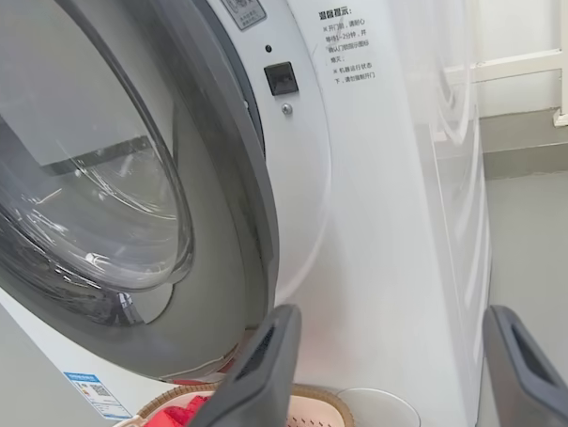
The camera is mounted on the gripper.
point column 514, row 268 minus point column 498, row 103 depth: -48.9 centimeters.
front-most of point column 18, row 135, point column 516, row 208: Point column 18, row 135.
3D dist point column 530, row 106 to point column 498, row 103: 9.4 centimeters.
